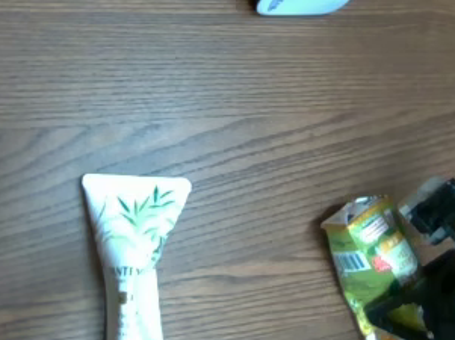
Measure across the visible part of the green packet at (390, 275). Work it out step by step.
Actual span ≈ 6.3 cm
Edge pixels: (344, 291), (417, 267)
Span in pixels = √((417 − 344)² + (291 − 267)²) = 77 px
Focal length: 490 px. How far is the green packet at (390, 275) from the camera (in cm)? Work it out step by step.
Distance = focal length × actual span / span in pixels = 490 × 6.3 / 77 = 40.1 cm
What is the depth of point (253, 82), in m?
0.424
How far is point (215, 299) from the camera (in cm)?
38.9
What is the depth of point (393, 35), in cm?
48.6
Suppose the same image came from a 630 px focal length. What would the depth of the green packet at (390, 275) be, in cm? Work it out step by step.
Distance = focal length × actual span / span in pixels = 630 × 6.3 / 77 = 51.5 cm
